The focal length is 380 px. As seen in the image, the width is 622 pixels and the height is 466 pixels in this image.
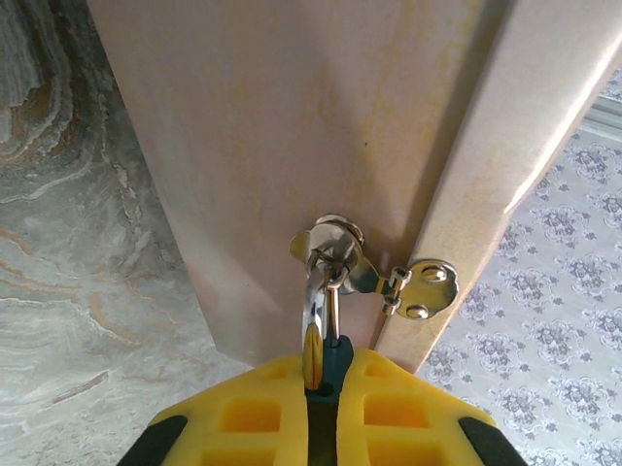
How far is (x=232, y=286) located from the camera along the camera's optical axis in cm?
12.5

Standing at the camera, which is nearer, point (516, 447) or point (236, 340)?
point (236, 340)

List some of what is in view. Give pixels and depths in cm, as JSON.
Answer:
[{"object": "small hinged hasp plate", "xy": [427, 286], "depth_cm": 7.9}, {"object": "silvery staple", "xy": [330, 241], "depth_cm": 8.0}, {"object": "thin shackle", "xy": [314, 301], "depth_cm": 8.1}, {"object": "pink box", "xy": [262, 126], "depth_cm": 7.2}]

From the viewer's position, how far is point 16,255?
0.114 metres

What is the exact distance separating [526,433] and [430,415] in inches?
25.38

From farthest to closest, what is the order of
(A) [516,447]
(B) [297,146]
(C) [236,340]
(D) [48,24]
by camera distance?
(A) [516,447]
(C) [236,340]
(D) [48,24]
(B) [297,146]

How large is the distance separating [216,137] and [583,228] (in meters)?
0.689

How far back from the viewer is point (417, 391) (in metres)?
0.071

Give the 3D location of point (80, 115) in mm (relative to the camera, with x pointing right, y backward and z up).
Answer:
(-70, -111, 35)

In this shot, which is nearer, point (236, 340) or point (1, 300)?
point (1, 300)

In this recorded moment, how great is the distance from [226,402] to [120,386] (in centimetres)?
15.0

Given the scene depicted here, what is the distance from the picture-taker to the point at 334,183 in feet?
0.243

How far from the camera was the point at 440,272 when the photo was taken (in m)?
0.075

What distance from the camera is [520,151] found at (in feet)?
0.181

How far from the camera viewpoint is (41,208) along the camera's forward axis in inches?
4.48

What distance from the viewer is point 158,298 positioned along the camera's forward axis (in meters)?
0.182

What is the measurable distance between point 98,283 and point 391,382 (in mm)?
122

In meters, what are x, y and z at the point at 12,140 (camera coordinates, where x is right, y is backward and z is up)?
(-0.080, -0.099, 0.025)
